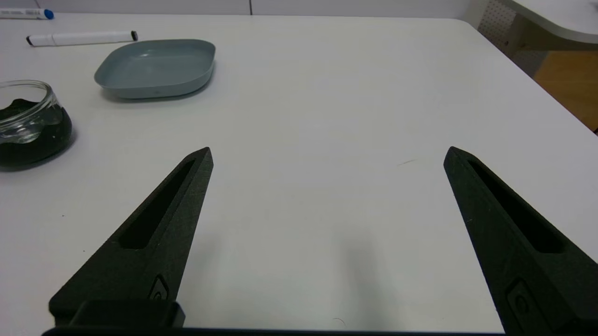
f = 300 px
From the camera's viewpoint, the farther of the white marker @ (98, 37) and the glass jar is the white marker.
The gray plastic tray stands 2.1 cm high.
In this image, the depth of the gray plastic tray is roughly 39.5 cm.
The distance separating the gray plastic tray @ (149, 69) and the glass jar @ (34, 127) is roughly 17.4 cm.
